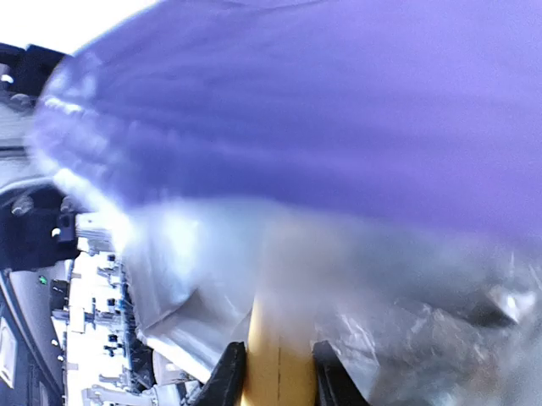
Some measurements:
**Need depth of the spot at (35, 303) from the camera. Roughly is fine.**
274 centimetres

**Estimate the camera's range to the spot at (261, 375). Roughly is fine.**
7 centimetres

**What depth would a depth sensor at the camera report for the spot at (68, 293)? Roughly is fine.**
291 centimetres

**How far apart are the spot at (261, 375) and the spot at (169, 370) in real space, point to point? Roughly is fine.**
60 centimetres

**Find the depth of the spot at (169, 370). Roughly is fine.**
53 centimetres

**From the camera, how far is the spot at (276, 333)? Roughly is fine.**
8 centimetres

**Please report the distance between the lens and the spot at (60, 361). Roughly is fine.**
265 centimetres

